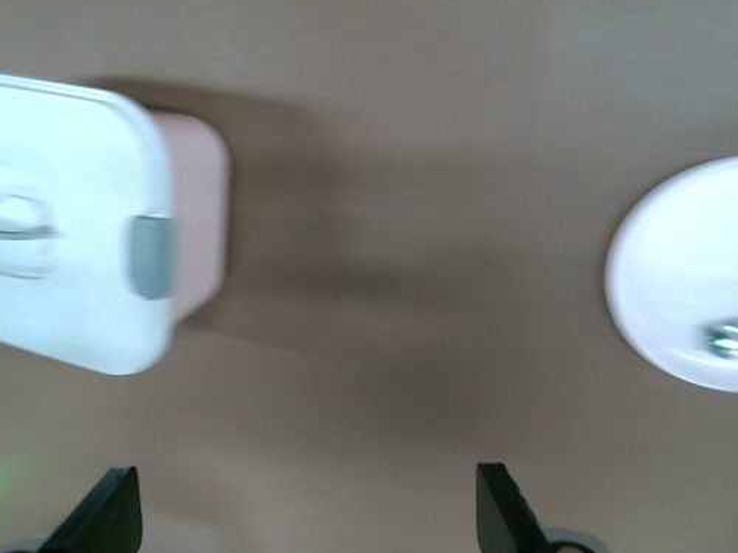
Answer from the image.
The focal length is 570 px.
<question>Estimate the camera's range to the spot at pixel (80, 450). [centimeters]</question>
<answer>74.6 centimeters.</answer>
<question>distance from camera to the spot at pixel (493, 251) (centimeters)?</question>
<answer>Estimated at 50.7 centimeters.</answer>
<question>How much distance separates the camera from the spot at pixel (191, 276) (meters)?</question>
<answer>Roughly 0.507 meters from the viewpoint.</answer>
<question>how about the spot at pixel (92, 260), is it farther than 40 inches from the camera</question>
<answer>nope</answer>
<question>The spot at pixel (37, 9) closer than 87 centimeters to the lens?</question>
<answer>yep</answer>
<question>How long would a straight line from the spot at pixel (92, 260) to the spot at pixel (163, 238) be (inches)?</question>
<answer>About 2.9 inches.</answer>
